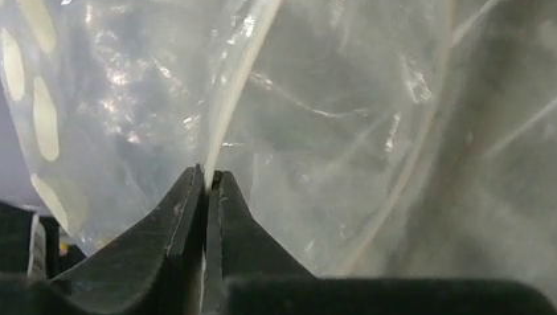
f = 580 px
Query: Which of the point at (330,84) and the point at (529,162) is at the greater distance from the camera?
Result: point at (330,84)
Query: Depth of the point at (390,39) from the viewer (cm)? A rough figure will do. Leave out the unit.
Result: 16
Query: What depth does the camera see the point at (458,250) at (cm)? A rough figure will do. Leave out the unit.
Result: 14
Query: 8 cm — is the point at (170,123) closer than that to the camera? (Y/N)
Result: N
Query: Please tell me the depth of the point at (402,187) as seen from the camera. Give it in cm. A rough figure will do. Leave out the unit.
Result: 16
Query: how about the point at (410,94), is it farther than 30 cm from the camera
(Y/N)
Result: N
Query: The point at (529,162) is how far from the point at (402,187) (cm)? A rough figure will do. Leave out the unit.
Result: 4
